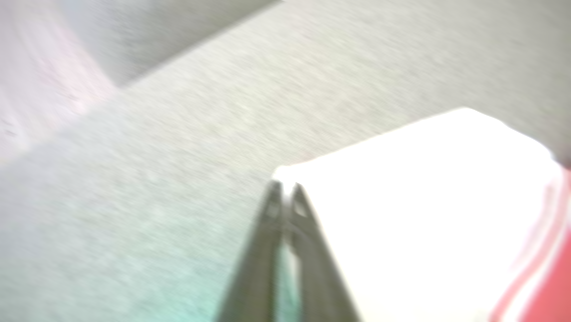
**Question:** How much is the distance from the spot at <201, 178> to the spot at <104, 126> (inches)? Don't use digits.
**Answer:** three inches

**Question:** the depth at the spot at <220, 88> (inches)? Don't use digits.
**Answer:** five inches

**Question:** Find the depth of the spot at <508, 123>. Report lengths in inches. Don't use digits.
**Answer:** five inches

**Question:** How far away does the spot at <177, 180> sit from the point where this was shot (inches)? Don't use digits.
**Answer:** five inches

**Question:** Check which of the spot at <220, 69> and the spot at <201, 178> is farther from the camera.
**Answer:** the spot at <220, 69>

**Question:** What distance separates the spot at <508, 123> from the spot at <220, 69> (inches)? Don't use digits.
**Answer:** seven inches

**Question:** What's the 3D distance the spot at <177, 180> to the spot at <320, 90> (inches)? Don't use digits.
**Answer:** four inches

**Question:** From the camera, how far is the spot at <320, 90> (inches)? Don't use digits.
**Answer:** five inches

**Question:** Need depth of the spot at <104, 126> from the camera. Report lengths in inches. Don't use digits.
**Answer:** five inches

